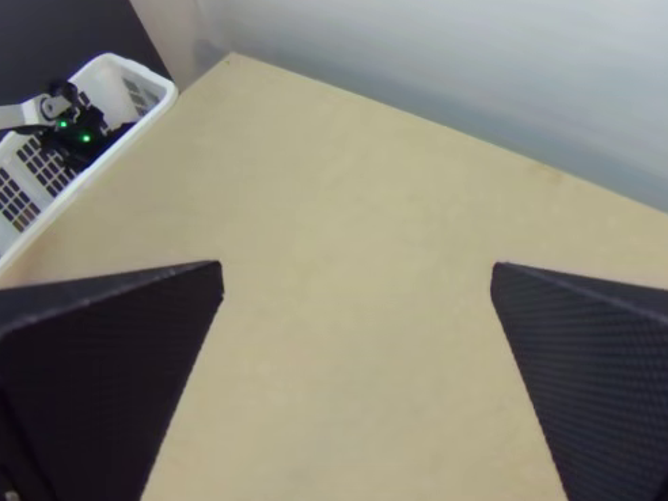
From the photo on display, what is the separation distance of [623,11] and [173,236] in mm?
591

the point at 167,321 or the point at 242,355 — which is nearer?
the point at 167,321

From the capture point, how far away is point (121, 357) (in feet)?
0.237

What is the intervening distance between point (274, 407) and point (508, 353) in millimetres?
216

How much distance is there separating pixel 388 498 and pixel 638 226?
0.353 m

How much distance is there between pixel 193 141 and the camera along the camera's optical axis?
2.186 ft

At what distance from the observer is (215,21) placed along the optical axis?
1030 mm

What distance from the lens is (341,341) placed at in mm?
441

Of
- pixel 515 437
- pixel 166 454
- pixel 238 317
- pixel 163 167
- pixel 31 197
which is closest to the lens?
pixel 515 437

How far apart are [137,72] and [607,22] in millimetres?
825

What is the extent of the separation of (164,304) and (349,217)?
0.437 meters

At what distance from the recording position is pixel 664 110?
42.4 cm

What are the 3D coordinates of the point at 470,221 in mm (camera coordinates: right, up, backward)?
(141, 27, -470)

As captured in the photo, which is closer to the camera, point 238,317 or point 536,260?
point 536,260

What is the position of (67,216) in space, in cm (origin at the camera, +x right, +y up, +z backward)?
(-42.4, 3.5, -65.7)

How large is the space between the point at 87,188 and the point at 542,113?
2.305ft

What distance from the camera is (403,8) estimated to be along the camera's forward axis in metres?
0.595

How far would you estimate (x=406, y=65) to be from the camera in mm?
691

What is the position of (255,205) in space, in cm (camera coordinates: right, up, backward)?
(-9.5, 5.3, -56.4)

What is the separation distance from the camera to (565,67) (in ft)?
1.591

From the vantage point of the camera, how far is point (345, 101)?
0.626 meters

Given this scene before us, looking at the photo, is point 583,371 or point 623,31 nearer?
point 583,371

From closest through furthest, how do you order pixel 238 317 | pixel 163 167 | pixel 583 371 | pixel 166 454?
pixel 583 371 < pixel 166 454 < pixel 238 317 < pixel 163 167
